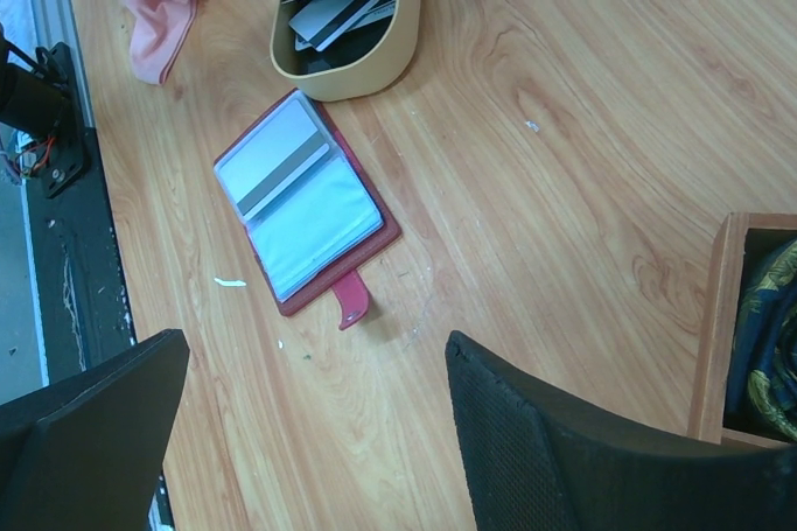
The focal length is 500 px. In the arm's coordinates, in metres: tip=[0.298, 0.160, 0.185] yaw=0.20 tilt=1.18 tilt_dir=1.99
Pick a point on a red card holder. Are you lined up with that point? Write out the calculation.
Red card holder: at (340, 277)
Where the gripper would land if lowered vertically: (454, 378)
Error right in the image ~ -0.073 m
Error up in the image ~ 0.070 m
Image right, in the arm's axes = (cos(yaw), sin(yaw)) = (cos(0.20), sin(0.20)) = (0.980, 0.199)
Image up, in the arm's axes = (-sin(yaw), cos(yaw)) = (-0.199, 0.980)
Move = error right * image right + error up * image up = -0.073 * (0.980, 0.199) + 0.070 * (-0.199, 0.980) = (-0.085, 0.054) m
New position = tip + move = (0.298, 0.160) + (-0.085, 0.054) = (0.213, 0.214) m
Distance to move = sqrt((-0.085)**2 + 0.054**2) = 0.101 m
Lined up (within 0.02 m)? 0.101 >= 0.02, so no
